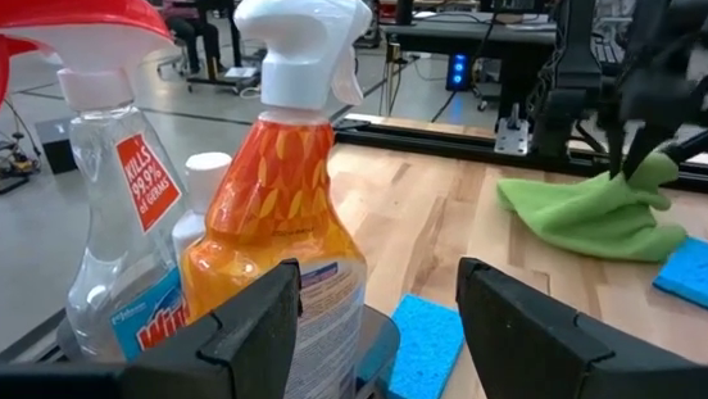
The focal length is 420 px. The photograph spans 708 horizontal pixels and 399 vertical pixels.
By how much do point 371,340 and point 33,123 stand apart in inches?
154.42

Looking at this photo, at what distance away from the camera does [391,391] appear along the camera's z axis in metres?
0.295

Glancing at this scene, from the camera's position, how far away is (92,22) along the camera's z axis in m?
0.187

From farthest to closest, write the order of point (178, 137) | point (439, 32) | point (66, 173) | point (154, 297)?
point (178, 137), point (66, 173), point (439, 32), point (154, 297)

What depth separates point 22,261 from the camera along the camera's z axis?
185.0cm

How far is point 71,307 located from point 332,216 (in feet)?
0.545

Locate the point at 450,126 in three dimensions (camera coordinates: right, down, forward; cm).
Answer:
(19.4, -14.7, 84.4)

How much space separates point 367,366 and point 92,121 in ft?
0.672

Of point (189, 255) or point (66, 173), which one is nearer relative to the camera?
point (189, 255)

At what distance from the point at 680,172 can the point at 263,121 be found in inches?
26.75

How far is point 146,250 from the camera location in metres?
0.241

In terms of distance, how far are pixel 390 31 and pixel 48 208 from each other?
2186 mm

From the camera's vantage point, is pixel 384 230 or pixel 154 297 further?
pixel 384 230

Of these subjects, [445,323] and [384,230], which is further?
[384,230]

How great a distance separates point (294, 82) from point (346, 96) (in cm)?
4.4

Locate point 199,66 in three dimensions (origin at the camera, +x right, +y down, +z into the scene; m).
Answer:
(-1.794, -1.546, 4.765)

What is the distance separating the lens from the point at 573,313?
7.4cm

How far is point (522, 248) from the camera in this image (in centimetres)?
48.3

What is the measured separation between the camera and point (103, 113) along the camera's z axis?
0.696ft

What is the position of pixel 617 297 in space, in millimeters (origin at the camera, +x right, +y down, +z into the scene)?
(258, 96, 410)

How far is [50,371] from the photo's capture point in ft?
0.111

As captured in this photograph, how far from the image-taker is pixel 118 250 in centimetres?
23.5

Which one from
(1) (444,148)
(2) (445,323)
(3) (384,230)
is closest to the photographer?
(2) (445,323)
